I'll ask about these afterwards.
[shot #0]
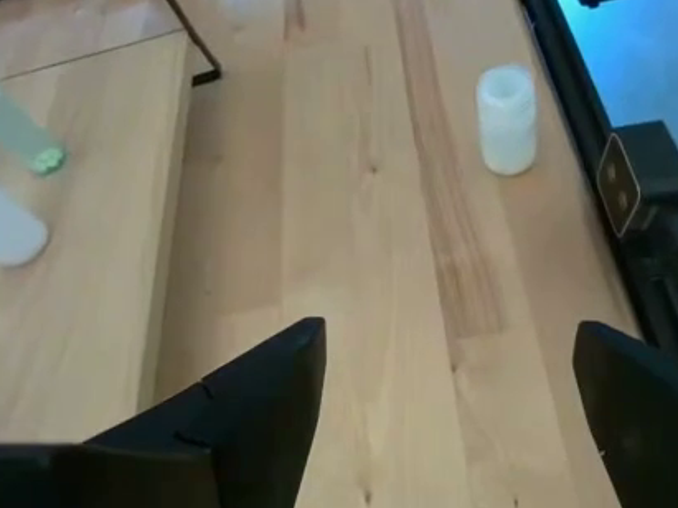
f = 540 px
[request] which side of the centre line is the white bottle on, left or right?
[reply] right
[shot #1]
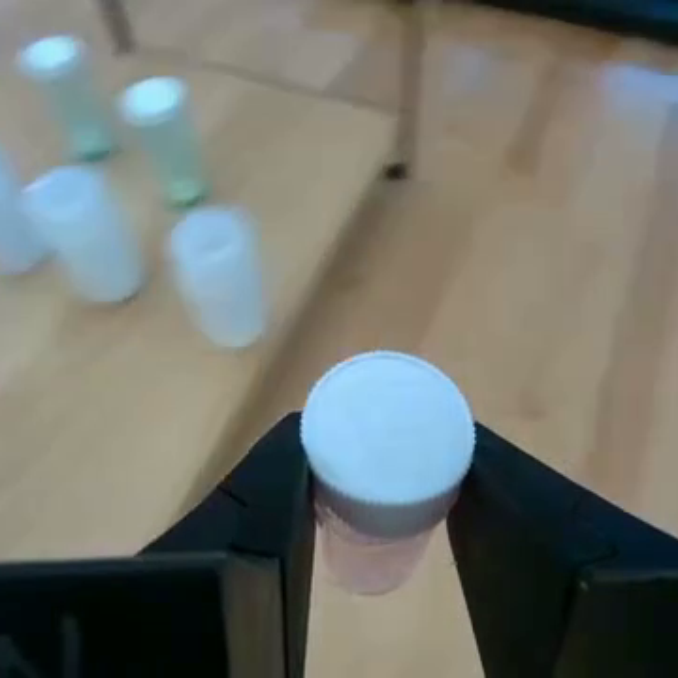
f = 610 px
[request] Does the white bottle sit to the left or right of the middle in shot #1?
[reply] left
